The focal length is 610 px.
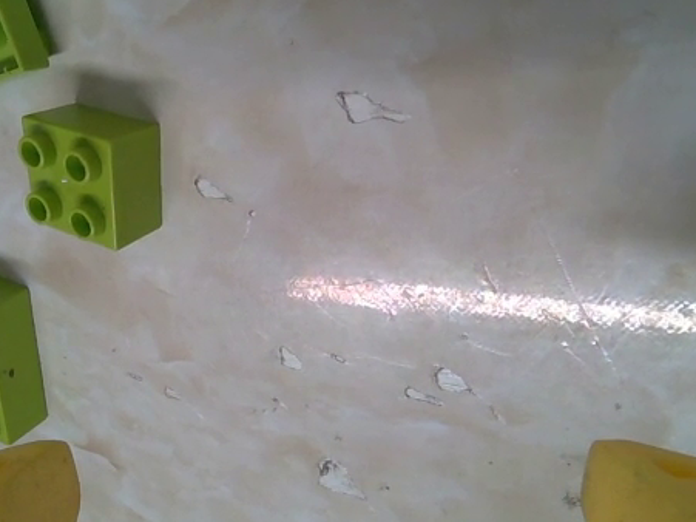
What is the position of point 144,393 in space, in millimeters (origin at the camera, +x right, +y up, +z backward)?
(-73, -47, -215)

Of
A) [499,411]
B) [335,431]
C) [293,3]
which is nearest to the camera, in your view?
[293,3]

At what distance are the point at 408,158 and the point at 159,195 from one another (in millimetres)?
76

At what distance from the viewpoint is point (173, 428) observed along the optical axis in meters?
0.216

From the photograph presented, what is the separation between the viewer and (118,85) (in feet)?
0.540

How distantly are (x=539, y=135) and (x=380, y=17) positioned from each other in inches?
1.64

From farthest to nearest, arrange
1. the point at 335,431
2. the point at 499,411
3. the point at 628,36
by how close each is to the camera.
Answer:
the point at 335,431, the point at 499,411, the point at 628,36

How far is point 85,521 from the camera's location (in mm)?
271

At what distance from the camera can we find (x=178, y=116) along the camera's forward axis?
6.31 inches

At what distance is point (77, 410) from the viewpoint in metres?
0.238

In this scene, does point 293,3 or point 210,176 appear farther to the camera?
point 210,176

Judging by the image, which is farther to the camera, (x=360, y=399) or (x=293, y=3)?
(x=360, y=399)

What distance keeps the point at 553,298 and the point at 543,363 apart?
17 mm

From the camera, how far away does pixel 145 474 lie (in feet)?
0.773

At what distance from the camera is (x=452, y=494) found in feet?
0.570

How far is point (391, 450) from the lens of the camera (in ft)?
0.580

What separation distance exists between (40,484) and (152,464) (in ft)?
0.523

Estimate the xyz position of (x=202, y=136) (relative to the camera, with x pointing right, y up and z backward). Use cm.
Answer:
(-3.9, 3.3, -16.0)

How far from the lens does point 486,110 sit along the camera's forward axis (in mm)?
127

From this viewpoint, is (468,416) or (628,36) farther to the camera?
(468,416)

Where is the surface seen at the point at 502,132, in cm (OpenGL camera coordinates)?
(3.2, 2.7, -12.8)

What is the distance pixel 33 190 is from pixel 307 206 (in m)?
0.080

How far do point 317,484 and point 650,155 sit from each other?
138 mm
